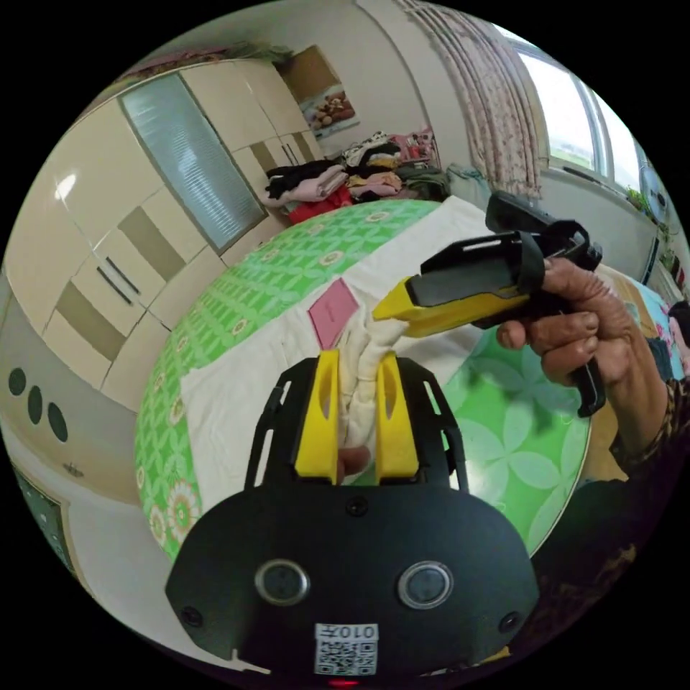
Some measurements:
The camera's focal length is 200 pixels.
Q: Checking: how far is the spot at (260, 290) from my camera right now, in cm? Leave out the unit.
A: 56.0
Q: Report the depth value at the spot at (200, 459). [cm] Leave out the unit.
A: 27.4
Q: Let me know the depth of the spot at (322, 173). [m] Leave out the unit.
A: 1.031
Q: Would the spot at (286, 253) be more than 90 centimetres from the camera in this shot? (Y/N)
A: N
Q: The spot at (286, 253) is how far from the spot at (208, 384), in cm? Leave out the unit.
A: 52.8
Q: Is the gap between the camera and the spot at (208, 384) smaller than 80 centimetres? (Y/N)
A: Y
